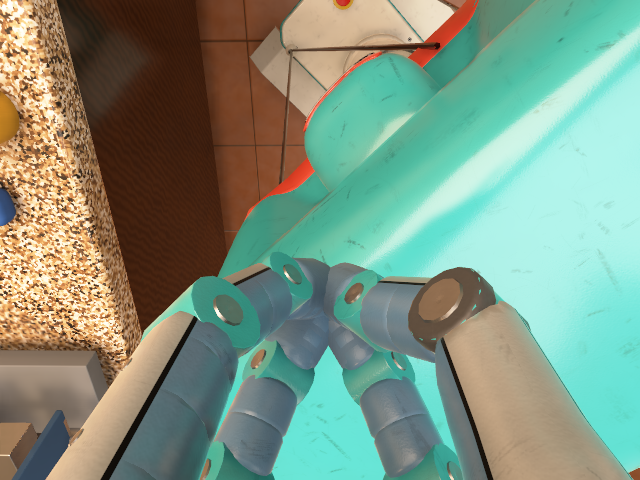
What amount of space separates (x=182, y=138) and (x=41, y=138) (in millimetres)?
620

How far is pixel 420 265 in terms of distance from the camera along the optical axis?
20.8 centimetres

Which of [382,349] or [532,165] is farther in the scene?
[532,165]

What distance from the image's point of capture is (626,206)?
18.8 cm

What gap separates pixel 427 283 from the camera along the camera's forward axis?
0.082m

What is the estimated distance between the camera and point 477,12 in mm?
384

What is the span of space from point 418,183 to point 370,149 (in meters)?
0.109

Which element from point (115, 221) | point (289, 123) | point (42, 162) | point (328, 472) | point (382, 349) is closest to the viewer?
point (382, 349)

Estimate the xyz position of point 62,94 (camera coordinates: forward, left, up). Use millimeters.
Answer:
(480, 271, 153)

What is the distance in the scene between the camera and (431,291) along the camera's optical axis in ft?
0.256

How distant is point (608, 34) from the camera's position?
173mm

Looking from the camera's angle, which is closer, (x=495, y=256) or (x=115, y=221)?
(x=495, y=256)

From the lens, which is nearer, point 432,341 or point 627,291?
point 432,341

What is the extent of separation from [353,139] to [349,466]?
0.210 m

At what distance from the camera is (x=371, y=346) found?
0.104 m

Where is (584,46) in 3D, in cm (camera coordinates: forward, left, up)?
(17.7, -10.3, 7.5)

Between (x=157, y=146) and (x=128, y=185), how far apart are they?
16.5 cm

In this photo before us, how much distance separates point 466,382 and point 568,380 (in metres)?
0.210

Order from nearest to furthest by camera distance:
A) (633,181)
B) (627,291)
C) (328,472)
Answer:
1. (633,181)
2. (627,291)
3. (328,472)

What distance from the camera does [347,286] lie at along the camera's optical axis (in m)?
0.106

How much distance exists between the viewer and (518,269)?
204mm

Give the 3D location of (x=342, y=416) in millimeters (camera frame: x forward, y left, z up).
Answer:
(252, -12, -97)

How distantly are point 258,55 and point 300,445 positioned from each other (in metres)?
1.125
